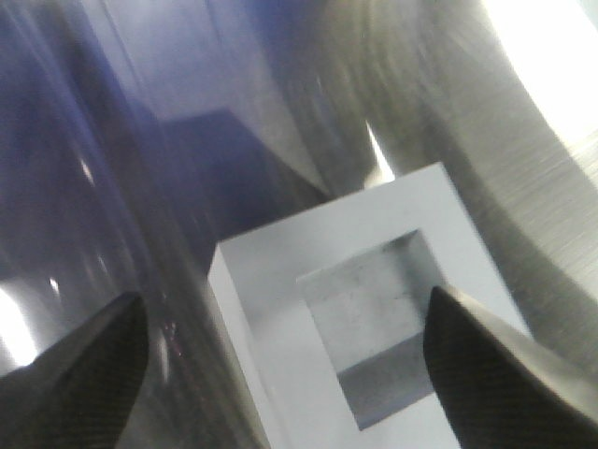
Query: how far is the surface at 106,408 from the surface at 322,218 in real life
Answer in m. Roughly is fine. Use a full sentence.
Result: As the crow flies, the surface at 322,218 to the surface at 106,408 is 0.10 meters.
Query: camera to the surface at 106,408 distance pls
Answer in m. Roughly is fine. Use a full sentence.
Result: The surface at 106,408 has a depth from the camera of 0.09 meters.
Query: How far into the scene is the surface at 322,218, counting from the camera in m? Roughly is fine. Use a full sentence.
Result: From the viewpoint of this photo, the surface at 322,218 is 0.17 meters away.
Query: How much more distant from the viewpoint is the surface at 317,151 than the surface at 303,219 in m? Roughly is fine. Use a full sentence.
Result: The surface at 317,151 is farther from the camera than the surface at 303,219 by 0.08 meters.
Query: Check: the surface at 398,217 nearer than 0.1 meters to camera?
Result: no
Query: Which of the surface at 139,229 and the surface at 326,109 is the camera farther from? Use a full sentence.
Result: Measured from the camera, the farther of the surface at 139,229 and the surface at 326,109 is the surface at 326,109.
